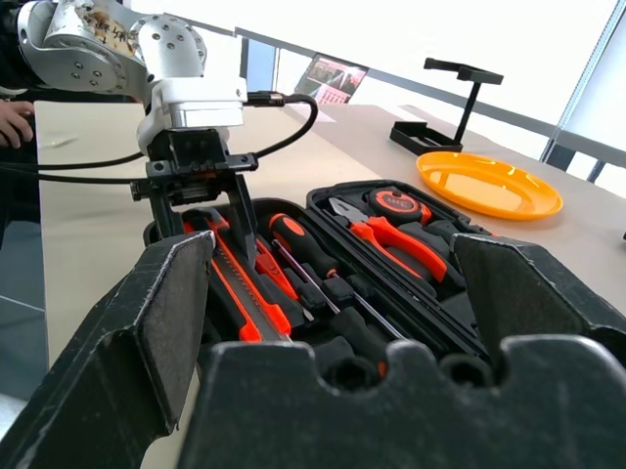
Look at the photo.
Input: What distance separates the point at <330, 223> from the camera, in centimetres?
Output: 33.9
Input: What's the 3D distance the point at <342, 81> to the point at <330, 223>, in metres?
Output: 0.878
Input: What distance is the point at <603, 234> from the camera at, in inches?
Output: 19.2
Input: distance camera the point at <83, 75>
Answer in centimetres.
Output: 27.6
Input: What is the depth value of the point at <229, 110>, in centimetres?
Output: 23.0
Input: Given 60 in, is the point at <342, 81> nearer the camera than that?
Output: yes
